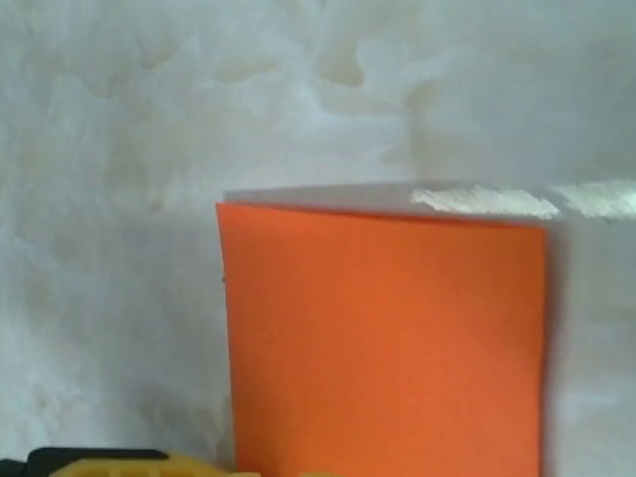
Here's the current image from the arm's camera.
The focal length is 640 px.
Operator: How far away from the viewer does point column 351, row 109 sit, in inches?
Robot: approx. 5.7 inches
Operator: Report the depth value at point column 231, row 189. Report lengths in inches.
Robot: approx. 7.0 inches
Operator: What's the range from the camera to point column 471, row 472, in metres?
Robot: approx. 0.135 metres
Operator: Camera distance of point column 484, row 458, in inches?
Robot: approx. 5.2 inches
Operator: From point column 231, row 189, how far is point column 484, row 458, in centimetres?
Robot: approx. 9.4 centimetres
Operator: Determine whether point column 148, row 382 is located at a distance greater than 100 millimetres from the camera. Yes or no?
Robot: yes
